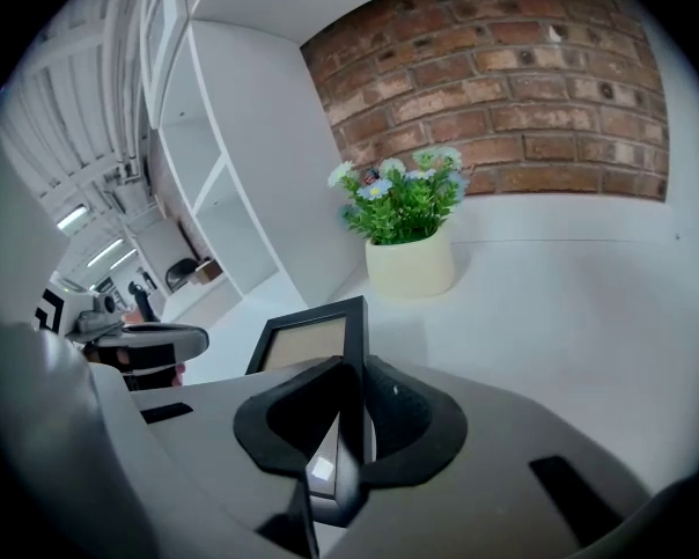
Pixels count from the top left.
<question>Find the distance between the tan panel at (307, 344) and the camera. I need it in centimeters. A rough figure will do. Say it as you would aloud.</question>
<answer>fourteen centimetres</answer>
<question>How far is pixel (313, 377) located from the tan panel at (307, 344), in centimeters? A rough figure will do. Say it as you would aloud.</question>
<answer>six centimetres</answer>
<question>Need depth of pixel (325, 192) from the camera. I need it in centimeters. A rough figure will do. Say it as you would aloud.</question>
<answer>twenty-seven centimetres</answer>
